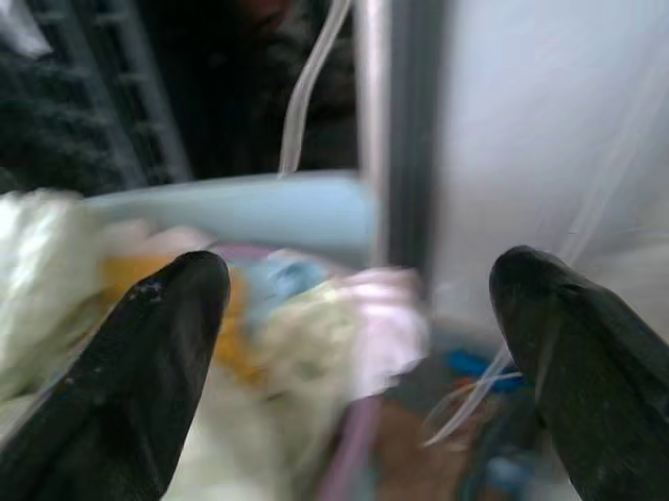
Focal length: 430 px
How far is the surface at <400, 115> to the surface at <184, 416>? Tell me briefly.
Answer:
Estimated: 27.4 inches.
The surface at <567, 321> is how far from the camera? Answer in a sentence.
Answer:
The camera is 2.9 inches from the surface at <567, 321>.
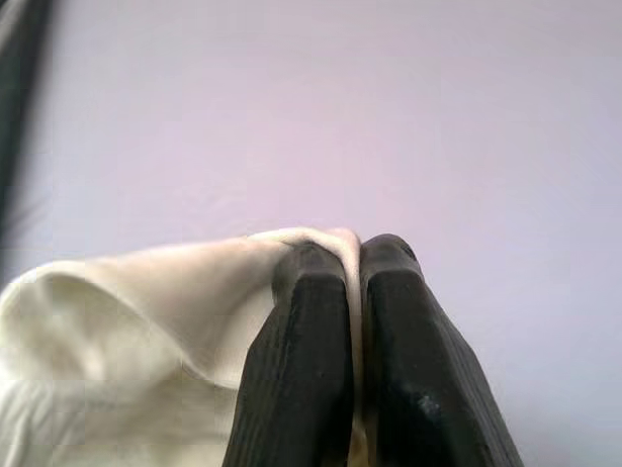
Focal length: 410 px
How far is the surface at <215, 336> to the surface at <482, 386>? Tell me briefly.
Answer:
Estimated: 2.0 inches.
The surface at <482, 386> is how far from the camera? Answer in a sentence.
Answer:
The camera is 2.4 inches from the surface at <482, 386>.
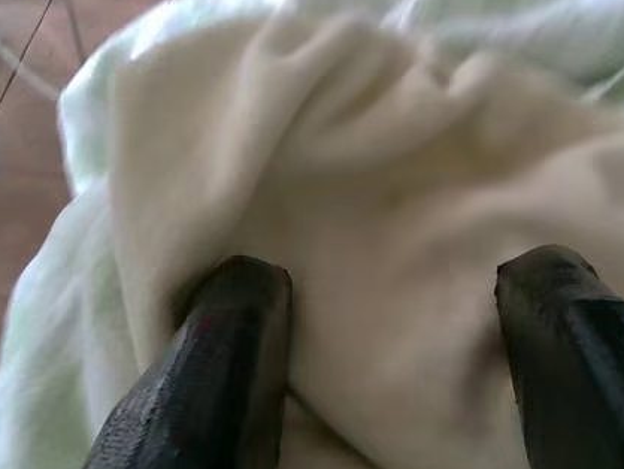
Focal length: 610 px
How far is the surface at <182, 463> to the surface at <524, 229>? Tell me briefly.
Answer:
Estimated: 3.0 inches.
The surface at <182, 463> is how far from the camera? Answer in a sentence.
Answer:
The camera is 2.3 inches from the surface at <182, 463>.
